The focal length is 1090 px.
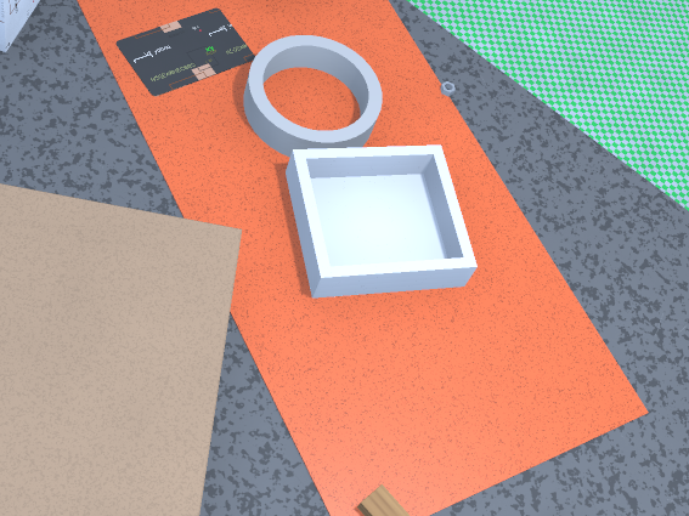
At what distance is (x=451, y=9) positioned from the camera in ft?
6.14

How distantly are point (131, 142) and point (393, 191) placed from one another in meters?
0.18

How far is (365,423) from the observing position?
66.8cm

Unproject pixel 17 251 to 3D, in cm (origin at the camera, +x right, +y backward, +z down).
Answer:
(-18.5, -62.0, -0.3)

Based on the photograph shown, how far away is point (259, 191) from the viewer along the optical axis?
0.74 meters

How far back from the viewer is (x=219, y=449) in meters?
0.64

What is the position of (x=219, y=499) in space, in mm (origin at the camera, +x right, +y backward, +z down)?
(-72, -625, 139)

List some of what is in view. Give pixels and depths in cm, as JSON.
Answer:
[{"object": "card", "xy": [185, 51], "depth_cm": 78.3}, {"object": "tray", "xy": [378, 220], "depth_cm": 74.4}]

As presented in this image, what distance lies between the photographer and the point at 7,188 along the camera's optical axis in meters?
0.64

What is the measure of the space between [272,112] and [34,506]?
1.034 feet

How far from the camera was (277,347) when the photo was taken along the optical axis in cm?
68.1

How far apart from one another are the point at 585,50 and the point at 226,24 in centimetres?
122.1

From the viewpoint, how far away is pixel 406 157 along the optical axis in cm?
75.0

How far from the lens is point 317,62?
2.619ft
